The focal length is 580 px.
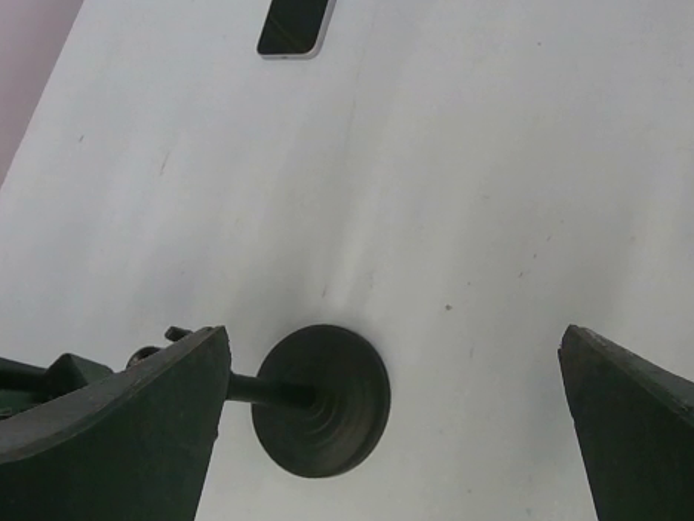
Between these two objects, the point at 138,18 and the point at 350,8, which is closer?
the point at 350,8

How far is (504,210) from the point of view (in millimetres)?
417

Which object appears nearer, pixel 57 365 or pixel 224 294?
pixel 57 365

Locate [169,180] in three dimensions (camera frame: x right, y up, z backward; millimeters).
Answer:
(-172, 78, -586)

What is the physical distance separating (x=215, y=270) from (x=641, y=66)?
38.1 centimetres

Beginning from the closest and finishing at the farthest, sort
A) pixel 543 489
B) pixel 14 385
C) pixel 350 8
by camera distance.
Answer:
1. pixel 14 385
2. pixel 543 489
3. pixel 350 8

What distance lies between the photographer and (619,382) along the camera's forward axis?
10.7 cm

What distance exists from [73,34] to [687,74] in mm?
686

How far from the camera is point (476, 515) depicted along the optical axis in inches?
14.42

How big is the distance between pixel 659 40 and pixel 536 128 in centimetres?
10.5

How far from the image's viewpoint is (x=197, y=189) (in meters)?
0.565

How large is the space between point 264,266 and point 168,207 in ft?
0.452

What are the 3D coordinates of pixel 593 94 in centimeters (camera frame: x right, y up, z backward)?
(18.0, 12.1, -41.0)

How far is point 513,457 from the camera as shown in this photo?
1.199ft

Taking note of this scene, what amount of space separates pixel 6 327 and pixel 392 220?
442mm

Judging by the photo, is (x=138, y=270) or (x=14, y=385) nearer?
(x=14, y=385)

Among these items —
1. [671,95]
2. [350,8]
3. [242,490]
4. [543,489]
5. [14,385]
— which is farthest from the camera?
[350,8]

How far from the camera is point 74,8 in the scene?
790 mm

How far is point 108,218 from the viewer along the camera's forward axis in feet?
2.004

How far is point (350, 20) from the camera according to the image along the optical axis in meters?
0.538

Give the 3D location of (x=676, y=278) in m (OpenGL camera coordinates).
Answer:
(0.210, -0.011, -0.350)

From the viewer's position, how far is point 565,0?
442 millimetres

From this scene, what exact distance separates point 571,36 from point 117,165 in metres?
0.460
